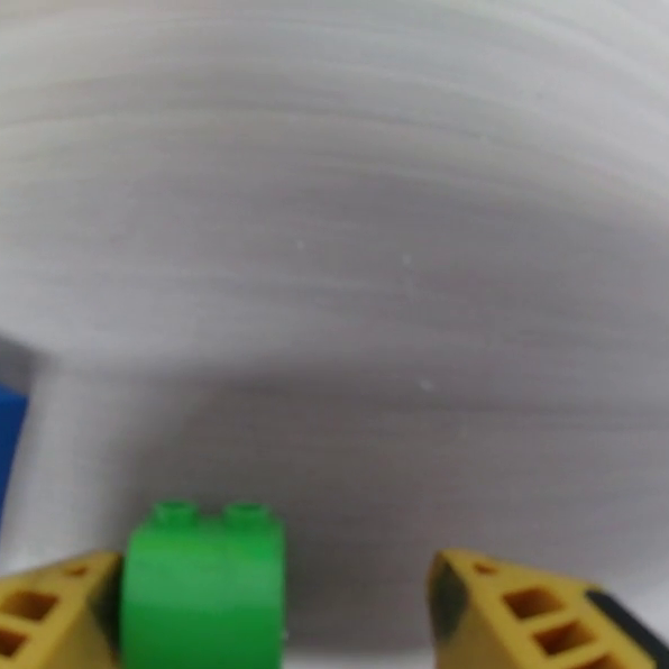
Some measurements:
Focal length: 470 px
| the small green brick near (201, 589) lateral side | Left |
